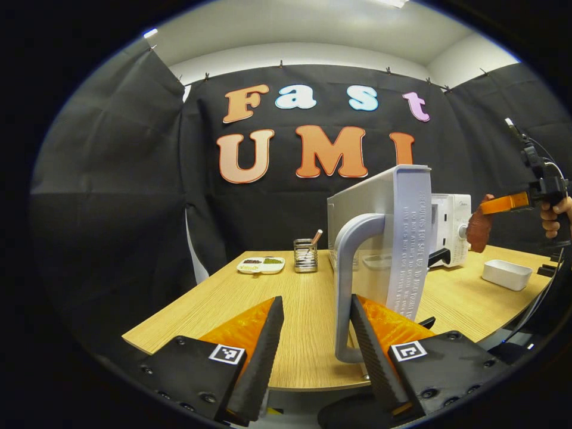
how far is the microwave door at (400, 238) from point (340, 267) in real life
Round it. Answer: 5 cm.
From the camera's point of view, how much farther is point (290, 78) than the microwave door at (400, 238)? Round it. Answer: 79 cm.
What's the straight distance from point (394, 110) over to point (191, 117)? Round it. Answer: 120 cm.
Could you check if point (174, 259) is closer to the camera than 40 cm? True or false? Answer: False.
Which one is more in the foreground, point (173, 198) or point (340, 267)? Answer: Point (340, 267).
Give the depth of point (394, 110) relative to the camera. Round it. Answer: 85 cm.
